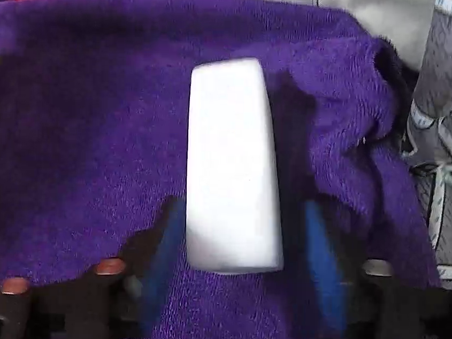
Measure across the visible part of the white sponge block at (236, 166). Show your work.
Actual span ≈ 3.0 cm
Endpoints: (187, 170), (275, 164)
Span in the image = sqrt((275 - 187)^2 + (170 - 164)^2) = 88 px
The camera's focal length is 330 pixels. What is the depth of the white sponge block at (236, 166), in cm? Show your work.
Distance from the camera = focal length * actual span / span in the image = 330 * 3.0 / 88 = 11.2 cm
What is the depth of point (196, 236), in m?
0.102
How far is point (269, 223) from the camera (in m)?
0.099
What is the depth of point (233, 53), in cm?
18.3
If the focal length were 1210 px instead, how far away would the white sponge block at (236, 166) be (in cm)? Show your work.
Distance from the camera = focal length * actual span / span in the image = 1210 * 3.0 / 88 = 41.2 cm
